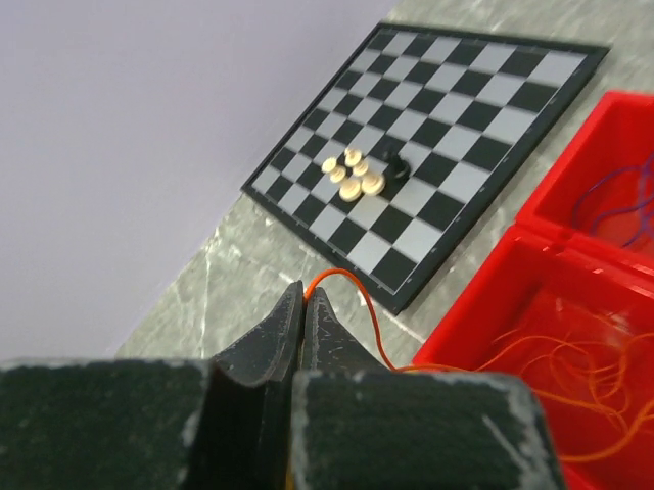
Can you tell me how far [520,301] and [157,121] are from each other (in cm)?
44.8

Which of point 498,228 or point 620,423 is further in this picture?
point 498,228

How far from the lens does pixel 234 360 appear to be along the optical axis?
8.0 centimetres

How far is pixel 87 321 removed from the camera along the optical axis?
551mm

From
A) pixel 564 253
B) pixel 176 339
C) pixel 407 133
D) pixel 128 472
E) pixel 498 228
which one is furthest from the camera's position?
pixel 176 339

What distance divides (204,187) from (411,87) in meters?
0.31

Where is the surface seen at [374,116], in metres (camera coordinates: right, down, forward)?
(0.060, -0.160, 0.488)

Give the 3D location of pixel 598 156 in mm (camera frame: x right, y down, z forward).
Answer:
(203, -68, 295)

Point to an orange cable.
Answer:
[372, 316]

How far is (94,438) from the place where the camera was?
0.100 ft

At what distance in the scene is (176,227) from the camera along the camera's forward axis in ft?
1.85

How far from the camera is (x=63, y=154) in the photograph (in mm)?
448

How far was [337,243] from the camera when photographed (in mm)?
428

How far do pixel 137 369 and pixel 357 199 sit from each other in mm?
416

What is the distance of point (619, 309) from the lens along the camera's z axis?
256 millimetres

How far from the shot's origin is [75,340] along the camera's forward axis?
1.814 feet

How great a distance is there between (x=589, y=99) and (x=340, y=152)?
260mm

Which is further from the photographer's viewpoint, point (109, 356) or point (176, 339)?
point (109, 356)
